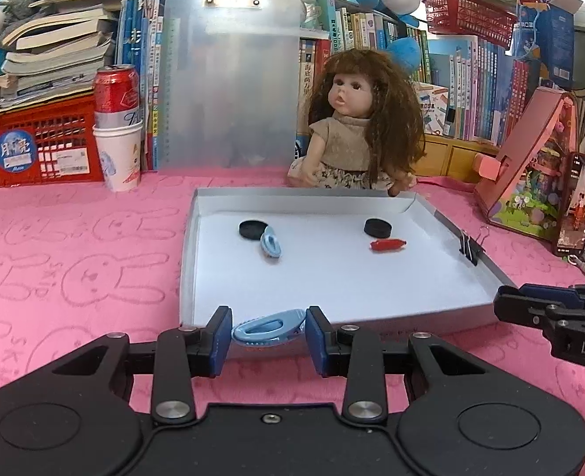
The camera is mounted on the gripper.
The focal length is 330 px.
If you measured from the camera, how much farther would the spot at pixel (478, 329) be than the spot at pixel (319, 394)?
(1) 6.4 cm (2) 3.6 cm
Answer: 1
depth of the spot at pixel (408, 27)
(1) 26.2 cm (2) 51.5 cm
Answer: 2
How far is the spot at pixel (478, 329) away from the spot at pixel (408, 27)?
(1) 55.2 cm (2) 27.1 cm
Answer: 1
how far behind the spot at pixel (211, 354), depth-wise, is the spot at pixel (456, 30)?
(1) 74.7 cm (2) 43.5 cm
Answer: 2
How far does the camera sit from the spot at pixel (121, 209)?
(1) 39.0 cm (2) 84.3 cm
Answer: 1
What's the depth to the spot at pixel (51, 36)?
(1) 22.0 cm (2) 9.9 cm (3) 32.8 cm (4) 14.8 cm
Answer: 3
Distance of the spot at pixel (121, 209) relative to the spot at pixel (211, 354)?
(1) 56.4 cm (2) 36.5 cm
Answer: 2
